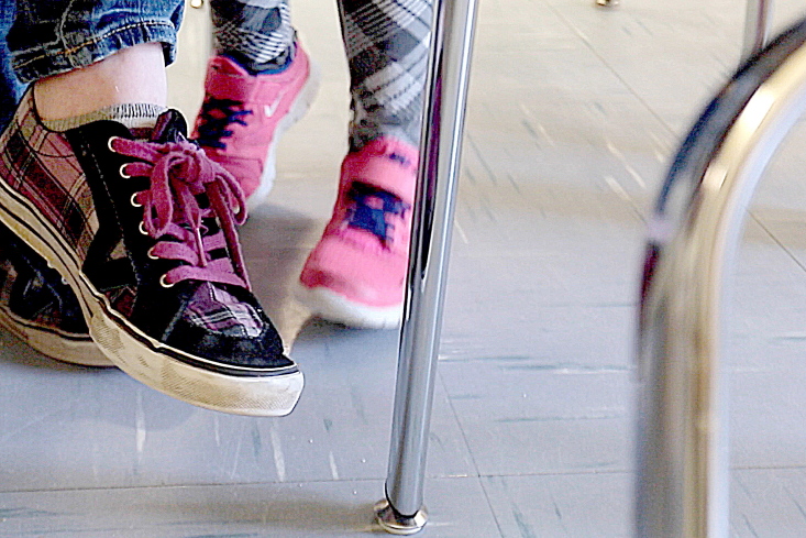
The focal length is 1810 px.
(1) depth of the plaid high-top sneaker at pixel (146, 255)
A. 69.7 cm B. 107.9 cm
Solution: B
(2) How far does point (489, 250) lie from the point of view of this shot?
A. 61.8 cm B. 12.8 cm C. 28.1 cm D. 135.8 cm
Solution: D
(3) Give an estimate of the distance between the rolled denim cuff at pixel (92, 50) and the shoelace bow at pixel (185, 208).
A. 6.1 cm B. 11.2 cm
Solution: B
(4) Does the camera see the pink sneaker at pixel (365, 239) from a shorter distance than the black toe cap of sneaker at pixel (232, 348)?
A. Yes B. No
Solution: B
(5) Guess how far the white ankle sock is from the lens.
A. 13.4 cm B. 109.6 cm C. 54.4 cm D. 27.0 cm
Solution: B
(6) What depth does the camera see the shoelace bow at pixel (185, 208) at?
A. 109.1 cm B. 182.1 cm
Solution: A
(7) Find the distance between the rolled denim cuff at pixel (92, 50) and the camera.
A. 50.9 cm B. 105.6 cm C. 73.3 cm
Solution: B
